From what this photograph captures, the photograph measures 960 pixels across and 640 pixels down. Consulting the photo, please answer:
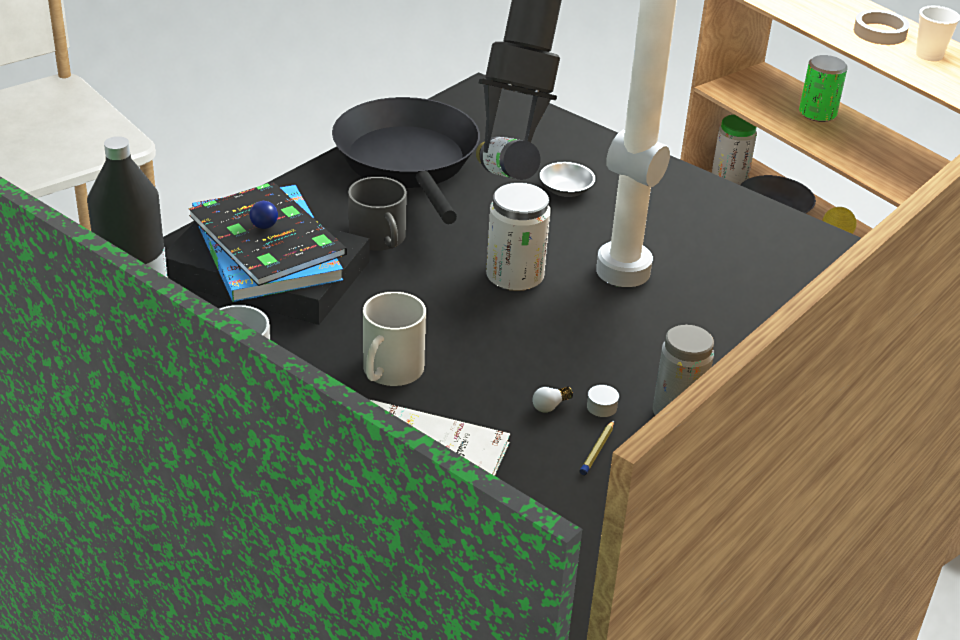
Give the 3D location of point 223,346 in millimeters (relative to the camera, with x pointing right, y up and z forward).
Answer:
(-231, -24, 1298)

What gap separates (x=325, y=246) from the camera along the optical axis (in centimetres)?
201.9

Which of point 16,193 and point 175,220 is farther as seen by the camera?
point 175,220

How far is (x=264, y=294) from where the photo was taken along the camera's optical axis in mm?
1975

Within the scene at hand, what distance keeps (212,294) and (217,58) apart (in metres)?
2.445

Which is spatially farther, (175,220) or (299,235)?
(175,220)

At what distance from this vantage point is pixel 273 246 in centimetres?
201.3

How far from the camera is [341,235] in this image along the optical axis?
6.888ft

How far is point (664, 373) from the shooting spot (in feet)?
5.977

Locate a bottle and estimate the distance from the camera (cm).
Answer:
(509,158), 164.5 cm

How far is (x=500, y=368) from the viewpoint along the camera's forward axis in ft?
6.370

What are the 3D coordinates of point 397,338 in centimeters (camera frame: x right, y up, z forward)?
(-10.6, -2.4, 185.5)

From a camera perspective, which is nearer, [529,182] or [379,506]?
[379,506]

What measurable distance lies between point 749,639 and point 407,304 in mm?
619

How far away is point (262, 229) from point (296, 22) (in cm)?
264.5

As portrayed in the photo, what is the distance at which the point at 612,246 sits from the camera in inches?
82.43

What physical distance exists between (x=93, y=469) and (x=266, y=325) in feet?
1.151

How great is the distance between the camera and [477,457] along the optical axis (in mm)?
1777
